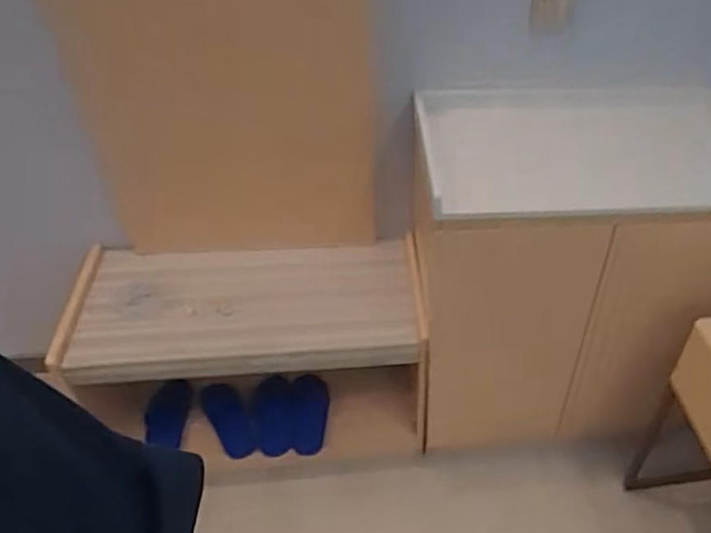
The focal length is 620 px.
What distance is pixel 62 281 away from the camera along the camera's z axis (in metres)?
1.755

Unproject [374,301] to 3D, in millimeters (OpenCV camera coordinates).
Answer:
(50, 86, 1490)

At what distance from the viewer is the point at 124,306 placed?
1531 mm

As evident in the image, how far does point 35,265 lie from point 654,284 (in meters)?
1.499

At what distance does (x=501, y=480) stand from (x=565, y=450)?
184 millimetres

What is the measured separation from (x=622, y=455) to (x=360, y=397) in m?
0.737

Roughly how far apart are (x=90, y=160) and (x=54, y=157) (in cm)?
8.2

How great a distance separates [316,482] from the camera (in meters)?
1.585

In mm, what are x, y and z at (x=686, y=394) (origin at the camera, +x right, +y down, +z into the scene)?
(644, 247, 1112)

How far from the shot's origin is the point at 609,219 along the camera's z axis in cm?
114.6

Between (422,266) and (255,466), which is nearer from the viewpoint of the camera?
(422,266)

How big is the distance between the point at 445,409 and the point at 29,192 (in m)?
1.115

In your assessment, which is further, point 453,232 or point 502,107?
point 502,107

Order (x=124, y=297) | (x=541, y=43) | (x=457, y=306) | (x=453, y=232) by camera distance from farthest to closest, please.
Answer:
(x=124, y=297)
(x=457, y=306)
(x=453, y=232)
(x=541, y=43)

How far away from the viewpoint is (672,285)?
1222 millimetres

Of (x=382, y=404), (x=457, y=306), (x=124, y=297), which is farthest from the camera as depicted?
(x=382, y=404)

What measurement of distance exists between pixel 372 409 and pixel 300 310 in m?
0.409

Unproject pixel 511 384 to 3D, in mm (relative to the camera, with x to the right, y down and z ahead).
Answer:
(386, 291, 1476)

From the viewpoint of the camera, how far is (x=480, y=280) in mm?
1309

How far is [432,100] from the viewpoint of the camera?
142.8 cm

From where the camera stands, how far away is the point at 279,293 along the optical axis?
156.3cm

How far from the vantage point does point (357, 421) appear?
1707 millimetres

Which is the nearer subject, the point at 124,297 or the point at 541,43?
the point at 541,43
